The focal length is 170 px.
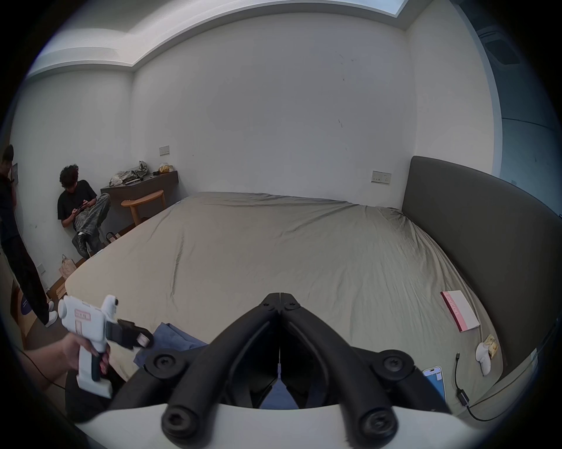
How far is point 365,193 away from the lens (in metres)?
1.292

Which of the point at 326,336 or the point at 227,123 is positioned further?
the point at 227,123

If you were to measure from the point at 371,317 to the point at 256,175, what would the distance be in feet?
4.372

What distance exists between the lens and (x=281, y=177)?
1.379 m

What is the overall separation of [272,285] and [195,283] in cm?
27.9

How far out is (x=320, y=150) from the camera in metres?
1.219

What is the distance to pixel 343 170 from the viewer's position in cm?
125.4

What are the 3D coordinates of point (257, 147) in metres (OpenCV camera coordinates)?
(-0.202, -0.654, 1.303)

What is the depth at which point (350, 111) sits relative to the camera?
1.028 m

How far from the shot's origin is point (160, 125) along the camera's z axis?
1321 millimetres

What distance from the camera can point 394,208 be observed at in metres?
1.280

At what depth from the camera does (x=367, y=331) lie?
0.369 metres

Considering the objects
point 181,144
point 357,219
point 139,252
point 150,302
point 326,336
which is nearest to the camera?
point 326,336

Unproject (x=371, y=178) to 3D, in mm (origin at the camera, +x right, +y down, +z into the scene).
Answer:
(752, -390, 1225)

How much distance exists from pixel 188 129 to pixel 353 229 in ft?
5.617

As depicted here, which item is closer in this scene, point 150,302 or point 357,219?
point 150,302

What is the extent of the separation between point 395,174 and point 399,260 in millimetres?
890

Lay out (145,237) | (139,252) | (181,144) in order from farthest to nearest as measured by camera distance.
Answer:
(181,144), (145,237), (139,252)

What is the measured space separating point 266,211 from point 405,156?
1.245 m

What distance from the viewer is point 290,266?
2.079 ft

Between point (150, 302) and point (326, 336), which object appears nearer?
point (326, 336)

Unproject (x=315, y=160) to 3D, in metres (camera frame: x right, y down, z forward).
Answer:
(0.281, -0.518, 1.264)

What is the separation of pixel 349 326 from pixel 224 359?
0.472m
